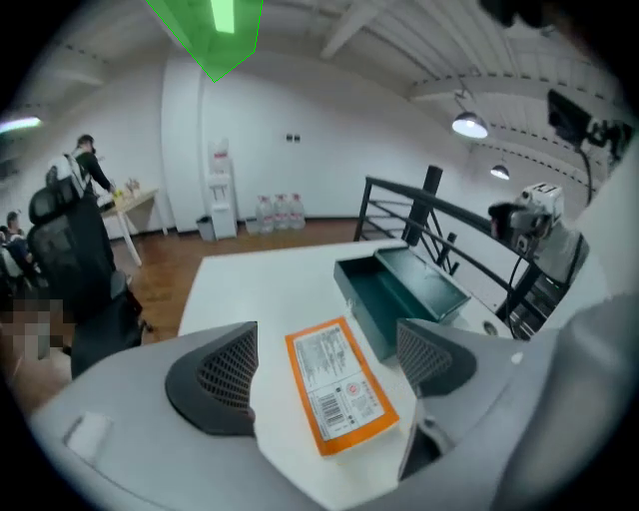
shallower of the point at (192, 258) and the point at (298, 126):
The point at (192, 258).
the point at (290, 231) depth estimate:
213cm.
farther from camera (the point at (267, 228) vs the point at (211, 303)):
The point at (267, 228).
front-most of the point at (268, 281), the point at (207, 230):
The point at (268, 281).
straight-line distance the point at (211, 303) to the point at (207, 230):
179cm.
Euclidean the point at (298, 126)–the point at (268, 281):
215cm.
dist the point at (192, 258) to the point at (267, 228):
101cm.
